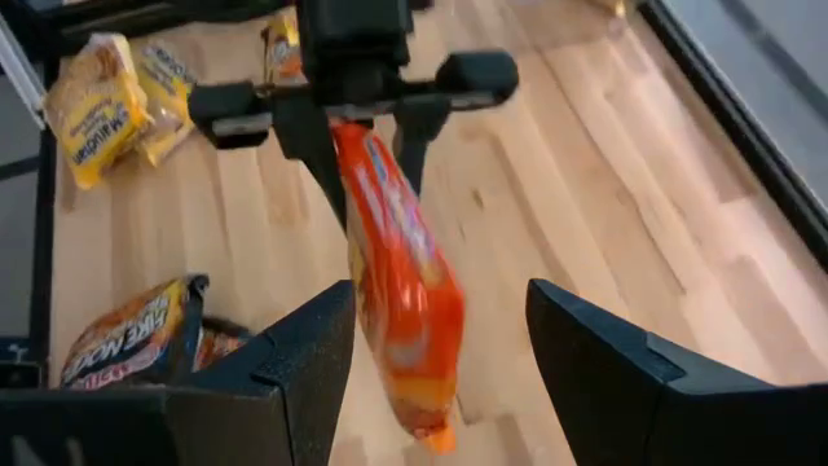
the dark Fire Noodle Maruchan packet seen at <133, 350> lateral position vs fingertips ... left: 21.9 centimetres
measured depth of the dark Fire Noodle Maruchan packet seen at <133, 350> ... 31.2 centimetres
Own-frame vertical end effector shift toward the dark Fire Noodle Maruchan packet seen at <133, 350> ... down
